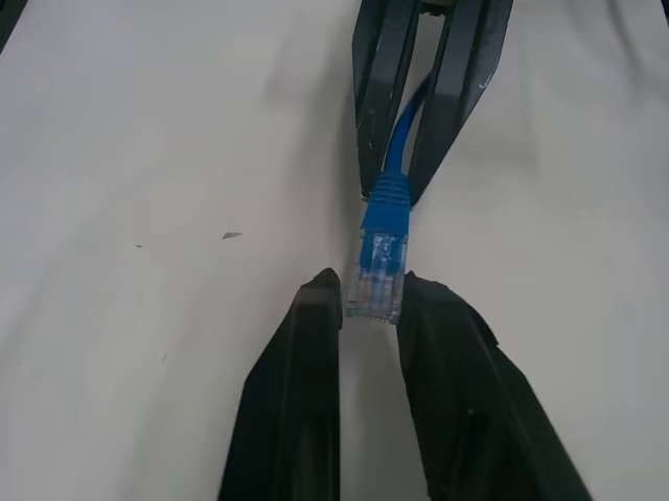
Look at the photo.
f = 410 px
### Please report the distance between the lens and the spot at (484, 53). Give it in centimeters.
10.1 centimeters

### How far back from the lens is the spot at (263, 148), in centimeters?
16.6 centimeters

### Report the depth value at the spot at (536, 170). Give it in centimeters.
15.5 centimeters

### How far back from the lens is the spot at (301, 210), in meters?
0.150 meters

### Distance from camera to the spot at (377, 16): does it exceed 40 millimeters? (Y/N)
Y

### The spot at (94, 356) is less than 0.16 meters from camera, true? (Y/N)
Y

